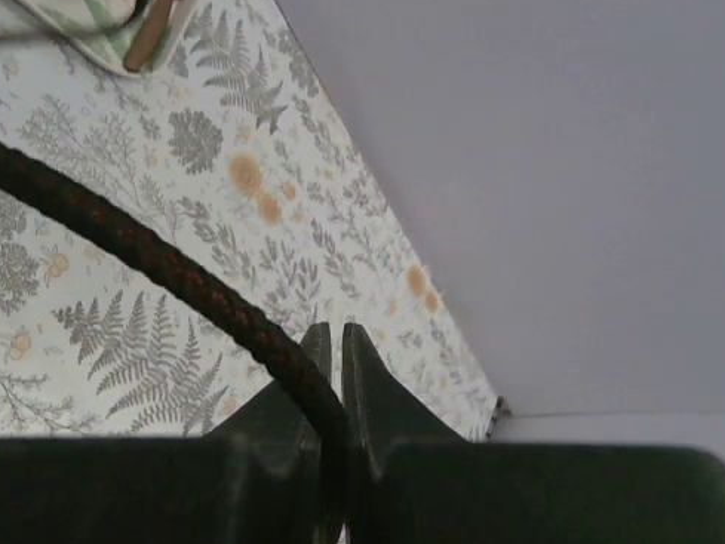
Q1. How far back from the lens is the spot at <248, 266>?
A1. 0.533 m

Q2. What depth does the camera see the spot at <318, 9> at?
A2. 0.639 m

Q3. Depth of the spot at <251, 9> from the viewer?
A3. 0.593 m

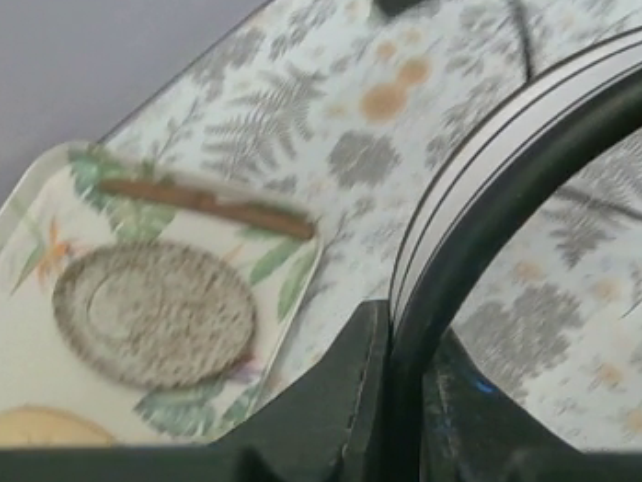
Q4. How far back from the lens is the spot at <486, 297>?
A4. 0.523 m

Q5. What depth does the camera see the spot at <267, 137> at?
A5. 0.650 m

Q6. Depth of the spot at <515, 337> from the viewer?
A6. 0.503 m

